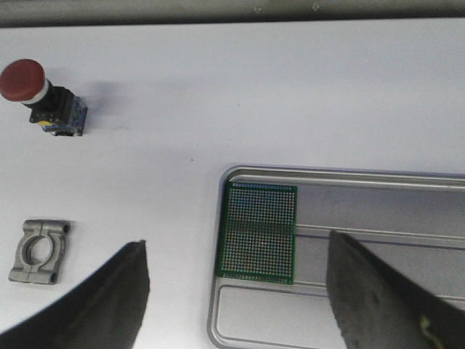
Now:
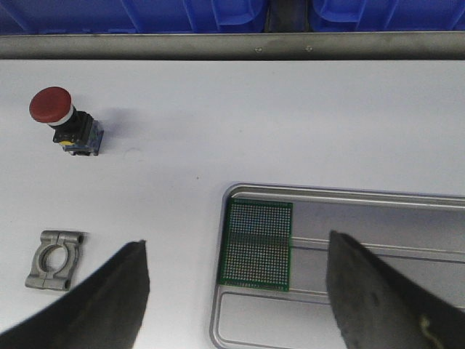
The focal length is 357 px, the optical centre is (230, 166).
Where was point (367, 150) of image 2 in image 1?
[380, 125]
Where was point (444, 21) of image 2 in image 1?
out of view
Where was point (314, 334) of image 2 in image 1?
[321, 331]
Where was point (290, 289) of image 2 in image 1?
[295, 282]
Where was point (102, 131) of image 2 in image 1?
[85, 109]
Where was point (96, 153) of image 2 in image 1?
[80, 134]
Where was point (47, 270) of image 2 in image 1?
[32, 262]
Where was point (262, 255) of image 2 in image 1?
[264, 245]
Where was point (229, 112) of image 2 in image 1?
[225, 84]
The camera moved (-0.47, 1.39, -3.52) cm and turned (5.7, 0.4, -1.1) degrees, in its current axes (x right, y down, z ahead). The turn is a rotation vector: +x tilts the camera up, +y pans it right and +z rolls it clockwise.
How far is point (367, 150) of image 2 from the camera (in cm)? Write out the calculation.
Match in image 1: (380, 125)
Lens distortion: small
Corrected for the turn = (380, 125) rotated by (-5.7, -0.4, 1.1) degrees = (377, 164)
Parallax in y = 164 − 150 = 14 px
Pixels from centre = 164 − 166 = -2 px
Depth = (focal length × move down − pixels from centre × move ahead) / parallax = (357 × 1.39 − (-2) × (-3.52)) / 14 = (496.23 − 7.04) / 14 = 489.19 / 14 = 34.9 cm
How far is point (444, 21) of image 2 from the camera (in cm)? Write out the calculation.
Match in image 1: out of view, so can't triangulate
Depth by eye ≈ 36.2 cm
